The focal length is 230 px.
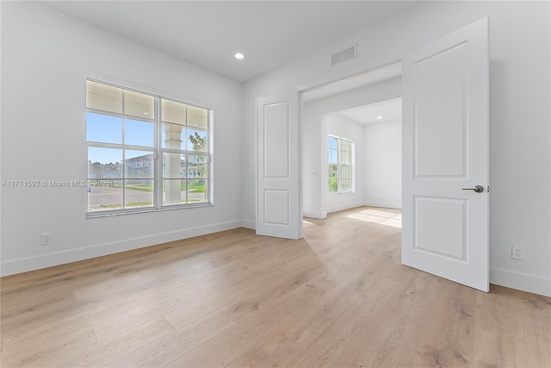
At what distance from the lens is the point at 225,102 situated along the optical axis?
14.7 ft

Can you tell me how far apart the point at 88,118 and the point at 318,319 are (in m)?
3.53

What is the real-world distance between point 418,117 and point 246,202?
128 inches

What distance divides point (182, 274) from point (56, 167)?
1.95 meters

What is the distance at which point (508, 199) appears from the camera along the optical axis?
2.14m

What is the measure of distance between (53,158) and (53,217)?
26.8 inches

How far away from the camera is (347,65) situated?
3223 mm

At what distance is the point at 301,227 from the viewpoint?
12.7ft

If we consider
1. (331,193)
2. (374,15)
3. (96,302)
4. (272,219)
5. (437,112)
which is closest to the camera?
(96,302)

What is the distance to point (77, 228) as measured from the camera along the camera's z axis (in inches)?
112

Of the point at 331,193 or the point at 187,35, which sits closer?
the point at 187,35

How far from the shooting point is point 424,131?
2.46 metres

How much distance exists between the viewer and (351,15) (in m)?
2.84

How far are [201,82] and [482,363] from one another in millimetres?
4632

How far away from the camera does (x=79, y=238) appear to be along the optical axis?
285 cm

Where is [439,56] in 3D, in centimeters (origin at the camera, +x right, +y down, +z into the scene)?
(164, -127, 233)

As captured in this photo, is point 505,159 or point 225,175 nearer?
point 505,159

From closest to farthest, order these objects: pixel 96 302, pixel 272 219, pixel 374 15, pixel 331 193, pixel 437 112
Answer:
pixel 96 302
pixel 437 112
pixel 374 15
pixel 272 219
pixel 331 193

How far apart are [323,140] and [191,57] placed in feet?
11.7

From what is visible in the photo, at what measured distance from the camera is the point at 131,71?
3.29m

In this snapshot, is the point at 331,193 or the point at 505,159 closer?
the point at 505,159

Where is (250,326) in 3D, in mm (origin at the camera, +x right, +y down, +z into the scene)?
(-170, 951, 1564)

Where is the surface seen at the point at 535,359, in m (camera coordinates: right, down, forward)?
(1.41, 0.95, 1.27)
